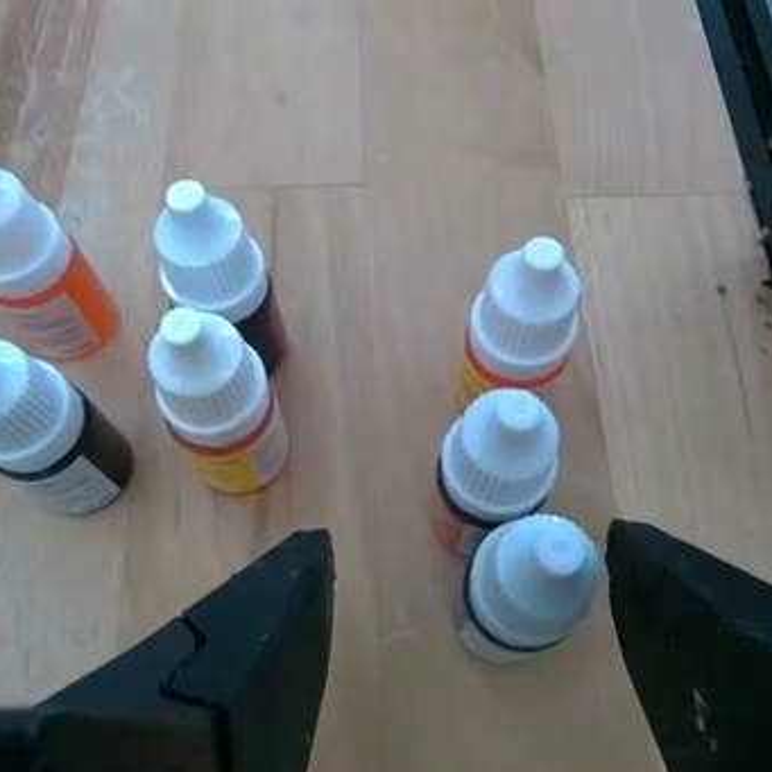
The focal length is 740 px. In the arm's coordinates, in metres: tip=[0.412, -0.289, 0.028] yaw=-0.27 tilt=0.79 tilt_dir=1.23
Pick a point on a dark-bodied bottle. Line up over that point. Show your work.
Dark-bodied bottle: pixel (524, 594)
Where the gripper would land: (463, 546)
Offset right in the picture ~ 0.007 m
Offset up in the picture ~ -0.010 m
Picture right, in the arm's axes = (cos(yaw), sin(yaw)) = (cos(-0.27), sin(-0.27)) = (0.964, -0.267)
Picture up, in the arm's axes = (-sin(yaw), cos(yaw)) = (0.267, 0.964)
Move = offset right * picture right + offset up * picture up = 0.007 * (0.964, -0.267) + (-0.010) * (0.267, 0.964) = (0.004, -0.012) m
Target = tip + move = (0.412, -0.289) + (0.004, -0.012) = (0.416, -0.301) m
Distance to move = sqrt(0.004**2 + (-0.012)**2) = 0.013 m
Lined up to begin with (within 0.02 m)? 0.013 < 0.02, so yes
